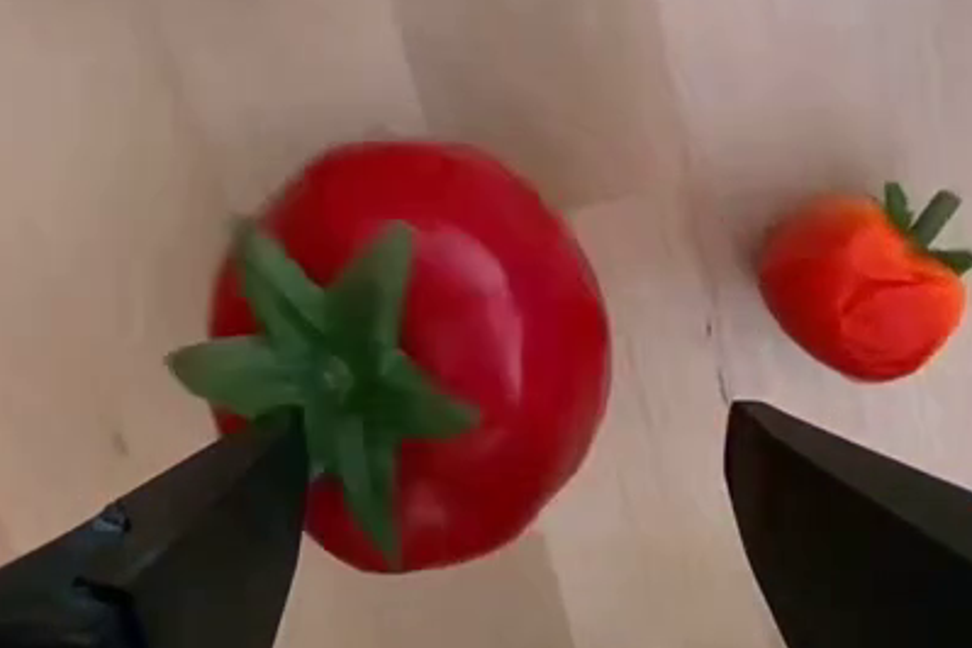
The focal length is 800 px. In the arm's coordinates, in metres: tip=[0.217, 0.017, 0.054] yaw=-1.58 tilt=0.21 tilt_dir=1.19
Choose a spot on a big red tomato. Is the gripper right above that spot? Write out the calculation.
Big red tomato: pixel (417, 354)
Spot straight below the gripper: (518, 445)
Error right in the picture ≈ -0.014 m
Error up in the picture ≈ 0.013 m
Picture right, in the arm's axes = (cos(yaw), sin(yaw)) = (cos(-1.58), sin(-1.58)) = (-0.009, -1.000)
Picture up, in the arm's axes = (-sin(yaw), cos(yaw)) = (1.000, -0.009)
Move = error right × picture right + error up × picture up = -0.014 × (-0.009, -1.000) + 0.013 × (1.000, -0.009) = (0.013, 0.014) m
Target = tip + move = (0.217, 0.017) + (0.013, 0.014) = (0.230, 0.031) m
Distance to move = √(0.013² + 0.014²) = 0.019 m
Lined up (within 0.02 m)? 0.019 < 0.02, so yes
